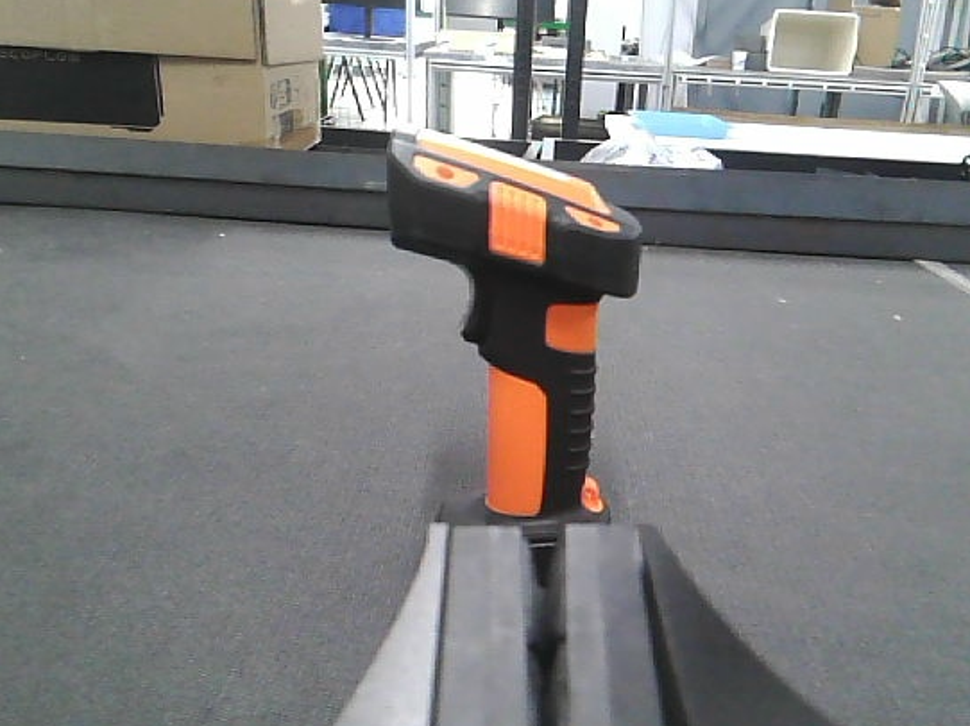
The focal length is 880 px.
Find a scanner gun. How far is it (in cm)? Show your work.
Pixel: (527, 288)
Edge pixels: (514, 156), (514, 514)
Apparent size = 514 - 156 = 358 px
Real size ≈ 15.3 cm
Distance = focal length × real size / apparent size = 880 × 15.3 / 358 = 37.6 cm
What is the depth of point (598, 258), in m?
0.331
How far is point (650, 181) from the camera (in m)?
0.945
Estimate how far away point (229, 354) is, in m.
0.616
